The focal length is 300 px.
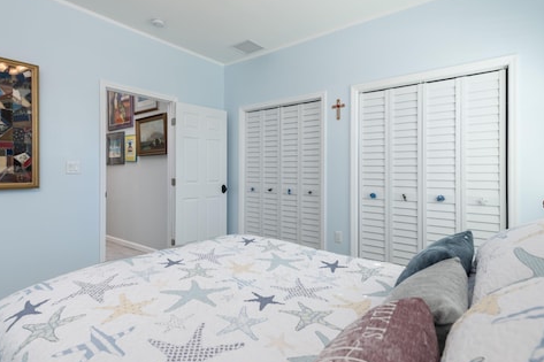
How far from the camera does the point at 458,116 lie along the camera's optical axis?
2.68 m

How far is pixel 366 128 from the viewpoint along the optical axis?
317cm

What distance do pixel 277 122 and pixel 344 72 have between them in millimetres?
1011

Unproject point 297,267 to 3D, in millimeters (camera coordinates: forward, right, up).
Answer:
(1537, 128, -446)

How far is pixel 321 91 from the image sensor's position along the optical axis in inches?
135

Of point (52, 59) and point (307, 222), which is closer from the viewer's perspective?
point (52, 59)

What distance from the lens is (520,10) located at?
2427 mm

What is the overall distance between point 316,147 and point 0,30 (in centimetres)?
313

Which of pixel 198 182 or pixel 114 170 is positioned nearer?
pixel 198 182

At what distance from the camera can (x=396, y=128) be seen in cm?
299

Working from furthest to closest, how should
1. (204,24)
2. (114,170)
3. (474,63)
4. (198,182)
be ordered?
(114,170) > (198,182) > (204,24) > (474,63)

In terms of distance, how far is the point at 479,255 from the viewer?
121cm

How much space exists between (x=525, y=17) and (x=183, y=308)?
319cm

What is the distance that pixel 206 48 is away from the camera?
12.3 feet

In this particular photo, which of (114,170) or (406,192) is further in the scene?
(114,170)

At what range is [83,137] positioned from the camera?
2872 mm

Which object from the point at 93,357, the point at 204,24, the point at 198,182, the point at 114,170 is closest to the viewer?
the point at 93,357

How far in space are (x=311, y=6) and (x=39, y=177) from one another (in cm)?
299

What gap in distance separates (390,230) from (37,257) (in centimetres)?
333

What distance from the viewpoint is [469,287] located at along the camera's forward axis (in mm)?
1074

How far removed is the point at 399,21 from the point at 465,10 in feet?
1.75

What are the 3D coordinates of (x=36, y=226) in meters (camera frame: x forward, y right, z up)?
(2.58, -2.13, -0.41)

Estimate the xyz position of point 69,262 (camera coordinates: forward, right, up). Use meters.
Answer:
(2.78, -1.96, -0.79)
